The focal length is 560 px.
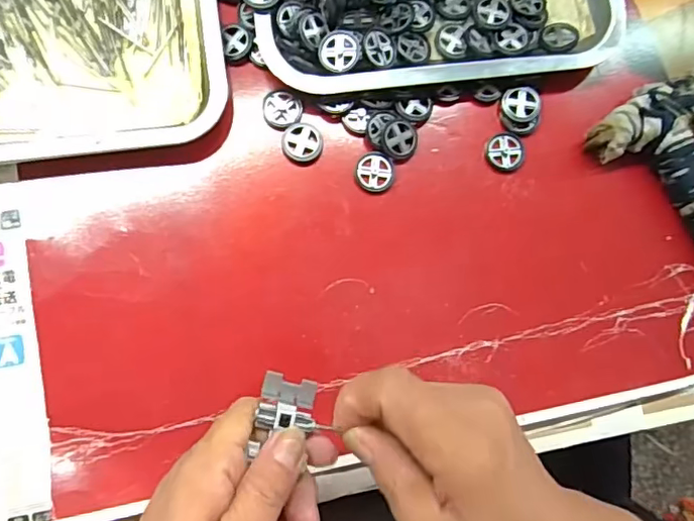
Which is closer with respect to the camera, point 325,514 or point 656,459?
point 325,514

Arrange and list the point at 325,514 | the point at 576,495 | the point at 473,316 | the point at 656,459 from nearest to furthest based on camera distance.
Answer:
the point at 576,495 < the point at 325,514 < the point at 473,316 < the point at 656,459

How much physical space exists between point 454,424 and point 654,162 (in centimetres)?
26.7

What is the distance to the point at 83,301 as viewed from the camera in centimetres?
36.1

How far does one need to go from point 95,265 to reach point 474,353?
256mm

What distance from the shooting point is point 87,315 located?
360 mm

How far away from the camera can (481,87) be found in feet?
1.320

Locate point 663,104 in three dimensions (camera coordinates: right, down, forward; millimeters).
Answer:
(212, -105, 379)

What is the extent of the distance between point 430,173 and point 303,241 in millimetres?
101

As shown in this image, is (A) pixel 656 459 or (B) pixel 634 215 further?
(A) pixel 656 459

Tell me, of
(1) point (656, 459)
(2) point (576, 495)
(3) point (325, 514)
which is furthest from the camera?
(1) point (656, 459)

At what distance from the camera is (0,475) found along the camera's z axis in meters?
0.347

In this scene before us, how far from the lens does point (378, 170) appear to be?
0.390m

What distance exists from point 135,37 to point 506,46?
260 mm

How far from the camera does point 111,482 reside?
344 millimetres

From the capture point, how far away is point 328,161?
1.285 feet

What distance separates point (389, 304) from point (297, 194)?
9.8cm

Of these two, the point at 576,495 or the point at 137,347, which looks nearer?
the point at 576,495

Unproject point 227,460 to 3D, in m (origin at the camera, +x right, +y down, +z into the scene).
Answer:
(-0.054, 0.090, 0.255)

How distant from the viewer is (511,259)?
1.304ft

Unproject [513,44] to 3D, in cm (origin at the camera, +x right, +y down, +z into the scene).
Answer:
(11.9, -15.3, 40.1)

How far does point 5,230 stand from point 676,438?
1.153m

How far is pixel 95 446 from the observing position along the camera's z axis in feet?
1.148
